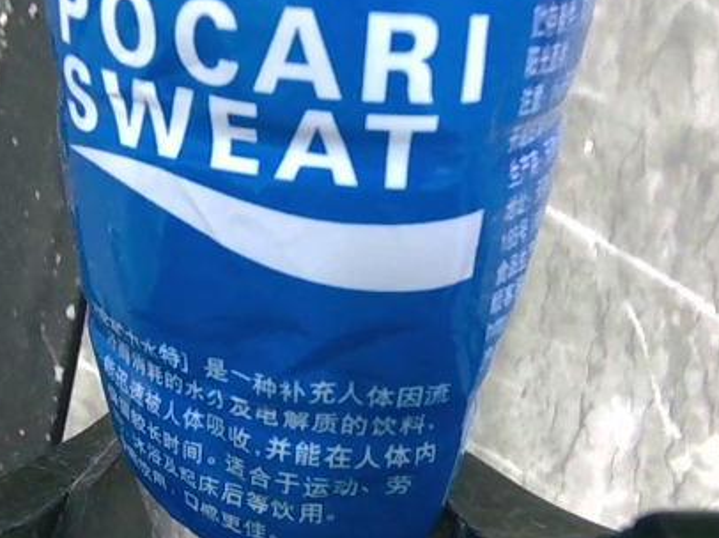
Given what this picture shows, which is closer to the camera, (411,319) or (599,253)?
(411,319)

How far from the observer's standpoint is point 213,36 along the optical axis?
50 mm

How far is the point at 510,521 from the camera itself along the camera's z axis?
7.6cm

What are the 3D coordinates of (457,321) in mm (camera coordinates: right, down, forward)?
(8, 5, 62)

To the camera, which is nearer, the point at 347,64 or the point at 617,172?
the point at 347,64

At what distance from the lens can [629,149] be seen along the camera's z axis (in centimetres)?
22.8

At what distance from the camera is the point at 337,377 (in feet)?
0.20

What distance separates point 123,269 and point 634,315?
0.20 metres

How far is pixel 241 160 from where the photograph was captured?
53 mm

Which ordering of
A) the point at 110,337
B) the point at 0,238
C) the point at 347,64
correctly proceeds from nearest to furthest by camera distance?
the point at 347,64, the point at 110,337, the point at 0,238

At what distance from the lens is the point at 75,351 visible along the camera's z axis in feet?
0.72

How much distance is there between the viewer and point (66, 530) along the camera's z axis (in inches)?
2.93

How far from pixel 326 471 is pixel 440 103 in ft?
0.12

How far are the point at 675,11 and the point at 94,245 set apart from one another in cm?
22.0

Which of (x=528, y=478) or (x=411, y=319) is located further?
(x=528, y=478)

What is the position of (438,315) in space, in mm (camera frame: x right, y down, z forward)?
(7, 4, 61)

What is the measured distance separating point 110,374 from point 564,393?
179mm

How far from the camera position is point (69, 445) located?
0.10 m

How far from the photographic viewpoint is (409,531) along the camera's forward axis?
0.241 ft

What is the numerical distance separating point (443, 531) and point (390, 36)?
0.05 metres

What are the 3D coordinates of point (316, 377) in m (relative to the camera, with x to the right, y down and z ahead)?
(-0.004, 0.010, 0.061)

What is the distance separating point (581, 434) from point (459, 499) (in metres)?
0.15

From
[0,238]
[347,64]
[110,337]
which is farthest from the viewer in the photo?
[0,238]
